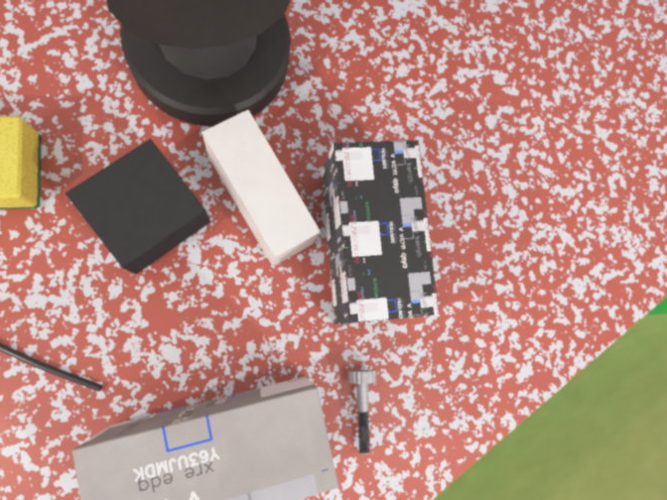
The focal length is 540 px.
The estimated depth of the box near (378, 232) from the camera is 40.3 centimeters.
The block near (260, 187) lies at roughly 41.4 centimeters from the camera.
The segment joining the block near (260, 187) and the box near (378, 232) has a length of 9.7 centimeters.
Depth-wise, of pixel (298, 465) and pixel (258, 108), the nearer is pixel (298, 465).
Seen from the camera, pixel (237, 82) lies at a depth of 45.2 centimeters.
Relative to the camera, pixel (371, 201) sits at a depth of 40.6 centimeters.
